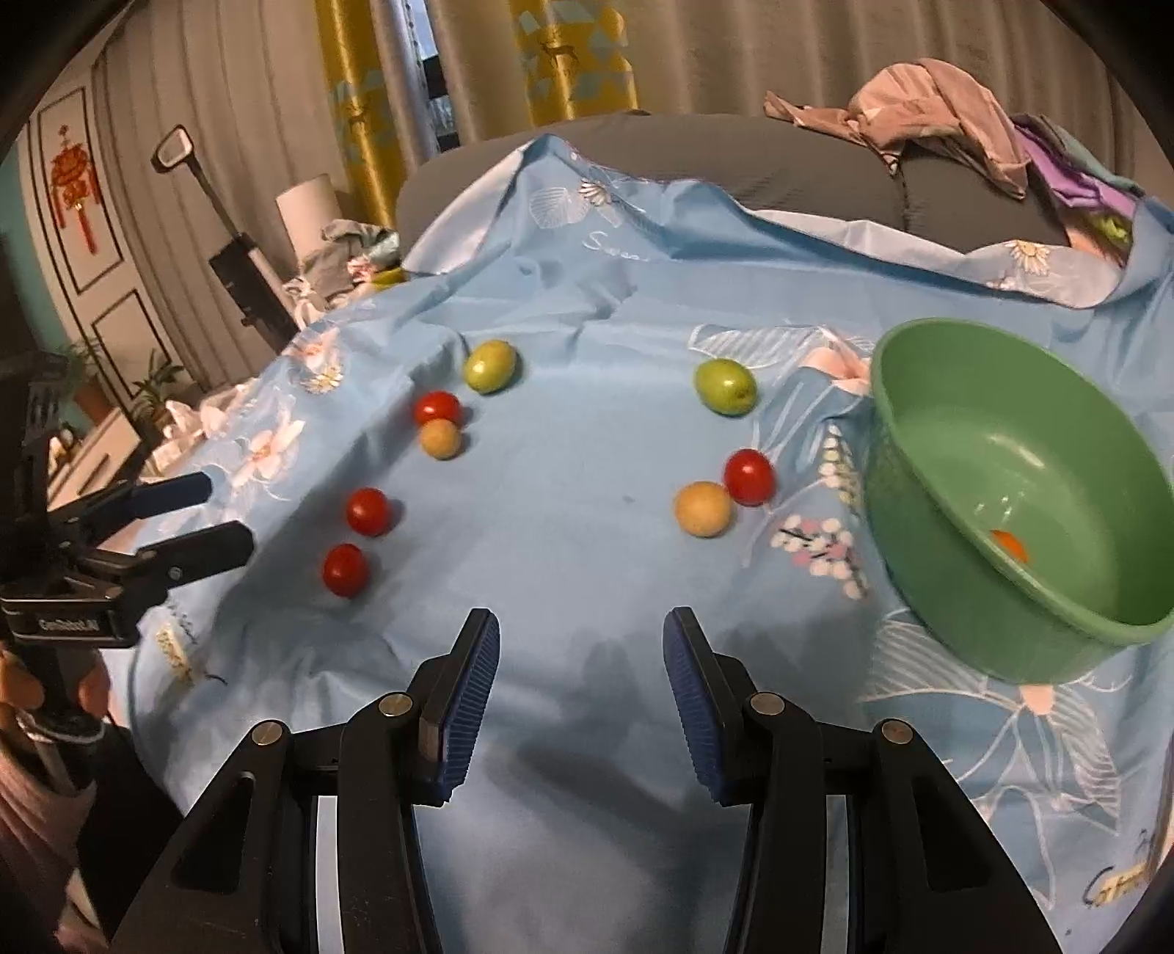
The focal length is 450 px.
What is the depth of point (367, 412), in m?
0.339
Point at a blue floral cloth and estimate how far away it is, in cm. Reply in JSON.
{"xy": [580, 836], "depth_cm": 11.8}
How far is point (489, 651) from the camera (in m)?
0.100
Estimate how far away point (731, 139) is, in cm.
42.0
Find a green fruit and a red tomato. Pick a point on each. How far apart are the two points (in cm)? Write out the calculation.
Green fruit: pixel (727, 389), depth ~ 25.6 cm
Red tomato: pixel (748, 478), depth ~ 20.7 cm
Difference in the image plane ~ 5.7 cm
Depth difference = 25.6 - 20.7 = 4.9 cm
Straight-line distance = sqrt(difference in the image plane**2 + depth difference**2) = sqrt(5.7**2 + 4.9**2) = 7.5 cm
